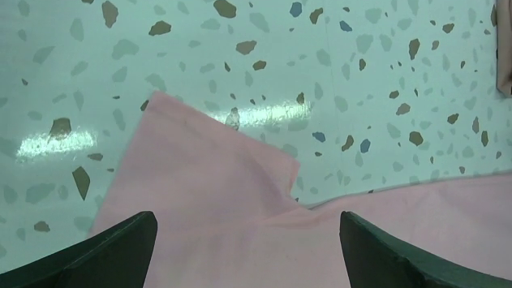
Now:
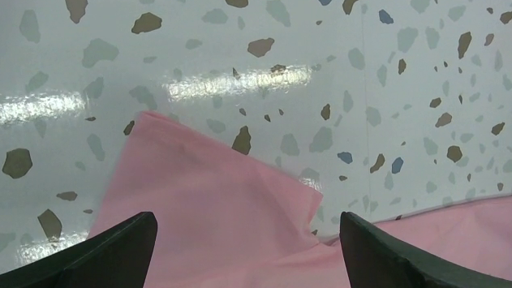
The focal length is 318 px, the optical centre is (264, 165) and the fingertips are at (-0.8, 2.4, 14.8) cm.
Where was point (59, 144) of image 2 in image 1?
[92, 115]
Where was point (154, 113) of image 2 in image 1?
[164, 94]
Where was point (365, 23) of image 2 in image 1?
[329, 30]
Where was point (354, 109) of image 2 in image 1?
[324, 97]
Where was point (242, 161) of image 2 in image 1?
[233, 135]
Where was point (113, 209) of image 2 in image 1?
[129, 170]
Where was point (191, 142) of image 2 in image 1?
[192, 118]
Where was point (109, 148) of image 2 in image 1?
[128, 120]
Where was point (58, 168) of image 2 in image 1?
[89, 134]
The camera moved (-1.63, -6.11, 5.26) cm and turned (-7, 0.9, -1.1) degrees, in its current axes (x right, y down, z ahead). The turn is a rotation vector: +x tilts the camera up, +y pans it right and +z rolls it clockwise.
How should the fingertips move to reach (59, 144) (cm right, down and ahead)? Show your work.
In image 1: (92, 115)
Lens distortion: small
Without the rotation = (92, 115) rotated by (7, -0.9, 1.1) degrees = (82, 70)
Parallax in y = 70 - 144 = -74 px
Pixels from centre = 70 - 165 = -95 px
Depth = (focal length · move down - pixels from centre · move ahead) / parallax = (318 · (-6.11) - (-95) · 5.26) / (-74) = (-1942.98 - (-499.7)) / (-74) = -1443.28 / (-74) = 19.5 cm
Right of the camera ≈ -12.7 cm
Down from the camera ≈ -1.4 cm
From the fingertips = (right, down, depth) - fingertips = (-12.7, -1.4, 19.5) - (-0.8, 2.4, 14.8) = (-11.9, -3.8, 4.7) cm
Would the fingertips close on that exact spot? no
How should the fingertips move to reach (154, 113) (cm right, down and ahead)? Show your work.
In image 1: (164, 94)
Lens distortion: small
Without the rotation = (164, 94) rotated by (7, -0.9, 1.1) degrees = (157, 49)
Parallax in y = 49 - 113 = -64 px
Pixels from centre = 49 - 165 = -116 px
Depth = (focal length · move down - pixels from centre · move ahead) / parallax = (318 · (-6.11) - (-116) · 5.26) / (-64) = (-1942.98 - (-610.16)) / (-64) = -1332.82 / (-64) = 20.8 cm
Right of the camera = (x - centre x) · depth / focal length = (154 - 264) · 20.8 / 318 = -7.2 cm
Down from the camera = (y - centre y) · depth / focal length = (113 - 165) · 20.8 / 318 = -3.4 cm
From the fingertips = (right, down, depth) - fingertips = (-7.2, -3.4, 20.8) - (-0.8, 2.4, 14.8) = (-6.4, -5.8, 6.0) cm
Would the fingertips close on that exact spot? no
